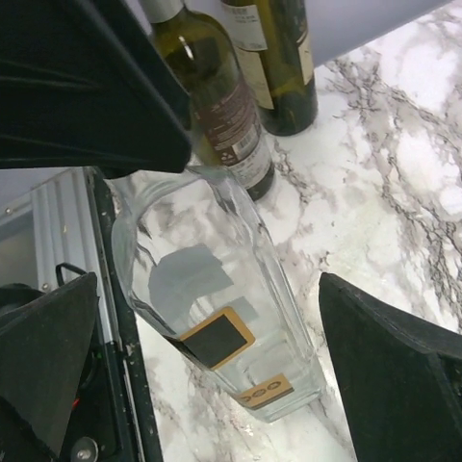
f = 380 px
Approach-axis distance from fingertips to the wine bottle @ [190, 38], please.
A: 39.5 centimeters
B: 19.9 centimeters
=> B
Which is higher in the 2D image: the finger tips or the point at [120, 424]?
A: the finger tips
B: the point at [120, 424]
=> A
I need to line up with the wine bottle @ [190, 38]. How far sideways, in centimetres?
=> left: 1.6 centimeters
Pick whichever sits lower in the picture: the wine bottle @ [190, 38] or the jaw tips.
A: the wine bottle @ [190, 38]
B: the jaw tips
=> B
